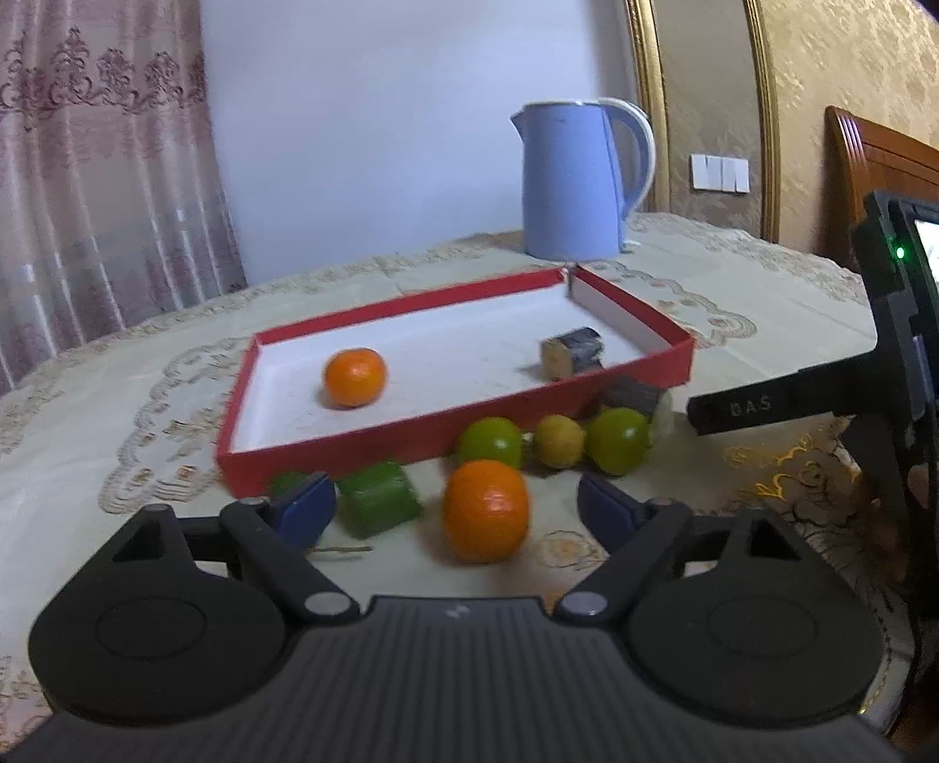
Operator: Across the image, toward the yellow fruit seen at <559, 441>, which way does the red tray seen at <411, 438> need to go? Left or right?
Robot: right
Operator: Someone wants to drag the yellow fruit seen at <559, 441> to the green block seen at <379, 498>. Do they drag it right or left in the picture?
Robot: left
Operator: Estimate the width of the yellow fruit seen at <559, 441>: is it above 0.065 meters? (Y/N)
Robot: N
